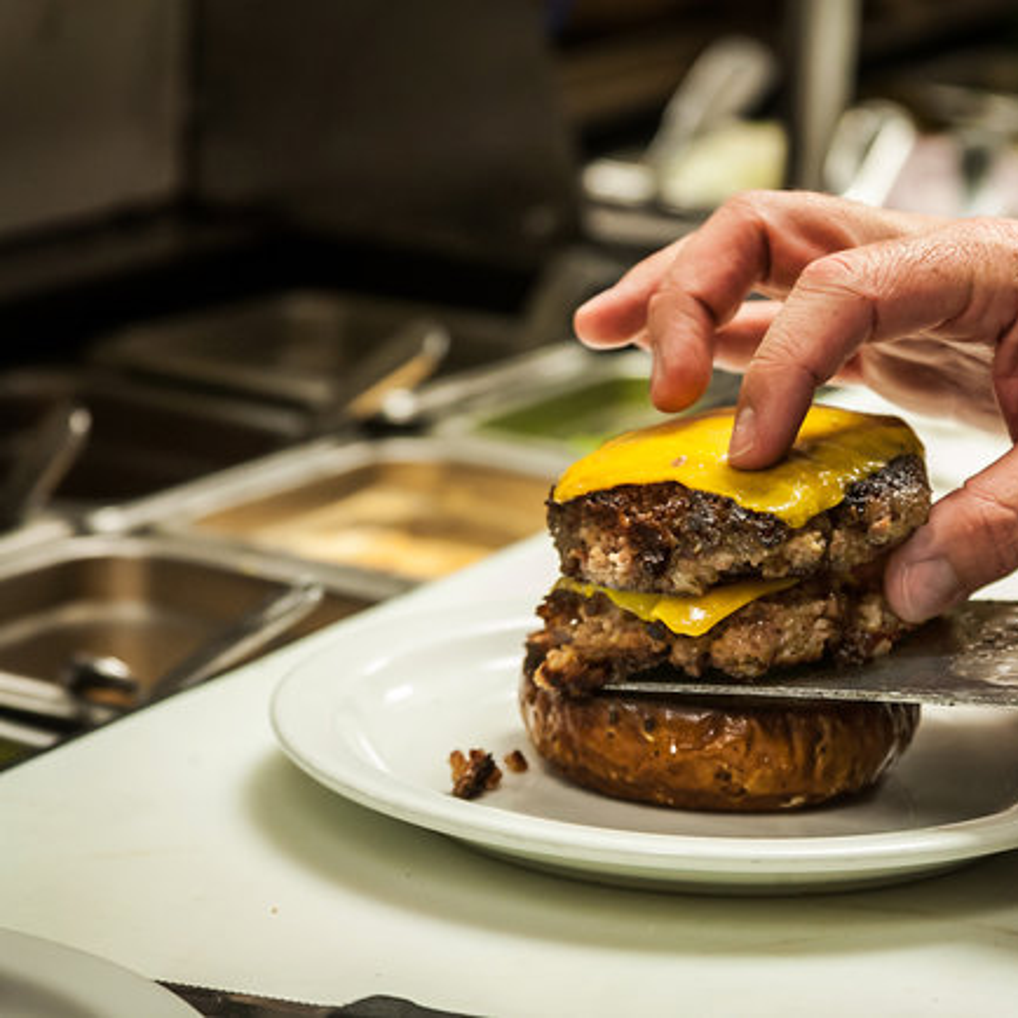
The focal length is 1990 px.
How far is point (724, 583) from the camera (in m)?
1.277
